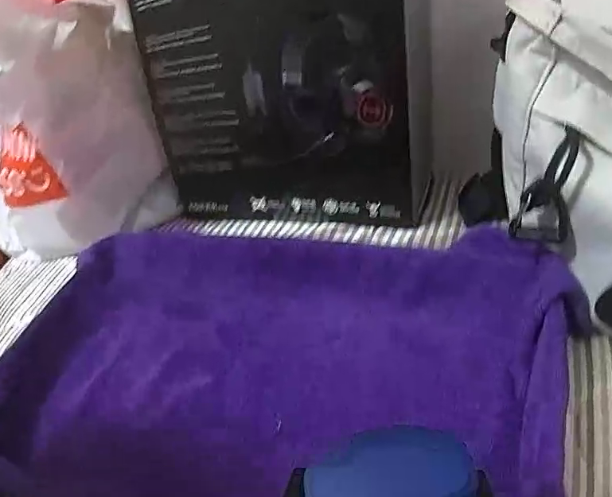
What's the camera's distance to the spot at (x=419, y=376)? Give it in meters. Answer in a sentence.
Looking through the camera, the spot at (x=419, y=376) is about 0.247 m away.
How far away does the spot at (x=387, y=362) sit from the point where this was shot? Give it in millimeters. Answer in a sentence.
In this image, the depth of the spot at (x=387, y=362) is roughly 259 mm.
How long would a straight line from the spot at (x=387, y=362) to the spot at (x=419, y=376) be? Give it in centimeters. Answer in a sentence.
The distance from the spot at (x=387, y=362) to the spot at (x=419, y=376) is 2.0 cm.
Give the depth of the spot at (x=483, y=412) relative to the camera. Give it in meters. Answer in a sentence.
The range from the camera to the spot at (x=483, y=412) is 0.220 m.
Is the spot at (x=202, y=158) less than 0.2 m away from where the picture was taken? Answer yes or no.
No
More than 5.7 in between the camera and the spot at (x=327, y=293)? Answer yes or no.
Yes
